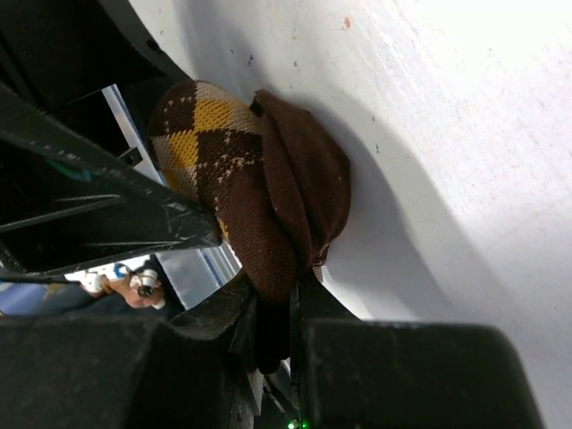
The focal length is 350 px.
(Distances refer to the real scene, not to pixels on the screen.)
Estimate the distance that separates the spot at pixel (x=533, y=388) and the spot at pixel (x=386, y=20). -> 0.116 metres
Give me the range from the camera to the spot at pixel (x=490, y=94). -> 0.081 metres
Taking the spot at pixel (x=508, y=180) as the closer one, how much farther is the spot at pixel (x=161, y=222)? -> 0.040 metres
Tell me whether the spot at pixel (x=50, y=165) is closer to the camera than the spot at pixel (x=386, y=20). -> nope
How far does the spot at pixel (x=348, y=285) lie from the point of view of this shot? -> 0.170 metres
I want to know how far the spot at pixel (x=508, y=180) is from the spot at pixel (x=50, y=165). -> 0.143 metres
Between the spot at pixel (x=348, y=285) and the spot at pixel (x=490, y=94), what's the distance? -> 0.111 metres
